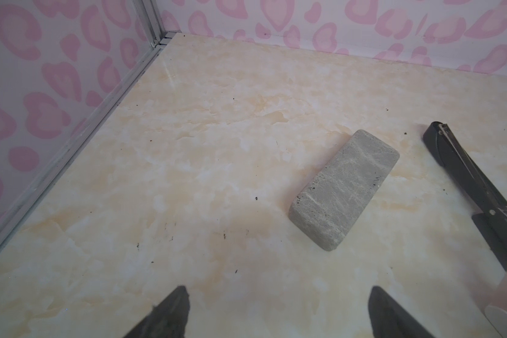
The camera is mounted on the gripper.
Turn this picture upside down. Is the black stapler then on the right or left of the grey speckled block at (344,189)?
left
Scanning the image like a line of Arabic text, which would you come to first, the grey speckled block at (344,189) or the black stapler?
the black stapler
